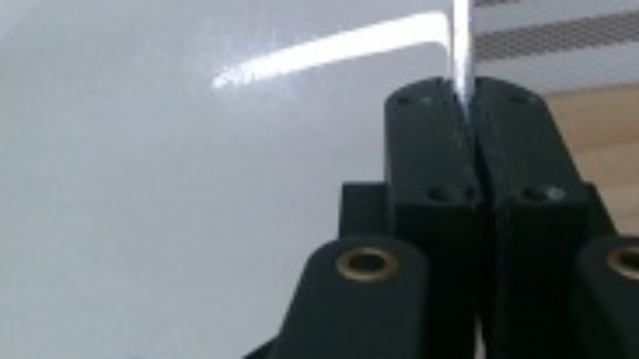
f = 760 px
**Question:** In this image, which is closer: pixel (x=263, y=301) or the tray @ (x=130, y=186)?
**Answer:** Pixel (x=263, y=301).

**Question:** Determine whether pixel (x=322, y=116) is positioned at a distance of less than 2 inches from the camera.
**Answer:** No.

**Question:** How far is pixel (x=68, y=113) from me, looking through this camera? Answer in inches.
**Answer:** About 7.2 inches.

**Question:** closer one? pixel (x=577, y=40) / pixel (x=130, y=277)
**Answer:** Pixel (x=130, y=277).

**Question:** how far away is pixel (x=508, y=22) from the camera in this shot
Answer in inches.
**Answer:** About 9.0 inches.

